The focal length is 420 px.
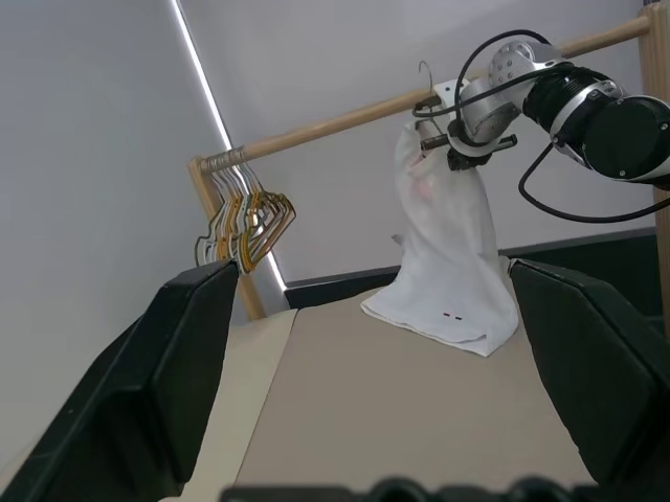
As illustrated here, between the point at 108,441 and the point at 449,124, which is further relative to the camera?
the point at 449,124

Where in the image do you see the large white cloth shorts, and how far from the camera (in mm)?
[445, 263], 655 mm

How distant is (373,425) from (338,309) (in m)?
0.318

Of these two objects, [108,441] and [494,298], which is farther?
[494,298]

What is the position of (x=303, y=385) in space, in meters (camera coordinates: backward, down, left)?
(-0.547, 0.177, 0.042)

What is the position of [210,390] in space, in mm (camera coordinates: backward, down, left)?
(-83, 28, 25)

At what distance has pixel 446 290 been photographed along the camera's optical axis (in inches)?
26.05

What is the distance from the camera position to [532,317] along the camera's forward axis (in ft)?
0.320

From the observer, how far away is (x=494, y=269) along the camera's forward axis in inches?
23.15

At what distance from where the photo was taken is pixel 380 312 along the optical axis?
0.672 meters

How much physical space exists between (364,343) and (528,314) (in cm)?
51.2

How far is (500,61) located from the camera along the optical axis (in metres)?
0.423

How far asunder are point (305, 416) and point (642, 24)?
0.682 metres

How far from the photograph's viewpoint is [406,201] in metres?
0.644

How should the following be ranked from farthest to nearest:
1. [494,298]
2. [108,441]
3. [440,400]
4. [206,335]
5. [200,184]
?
[200,184] > [494,298] > [440,400] > [206,335] > [108,441]

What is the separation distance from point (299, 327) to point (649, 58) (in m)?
0.655

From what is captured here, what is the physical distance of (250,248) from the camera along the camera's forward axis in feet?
2.354

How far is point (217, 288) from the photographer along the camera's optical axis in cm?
8.7
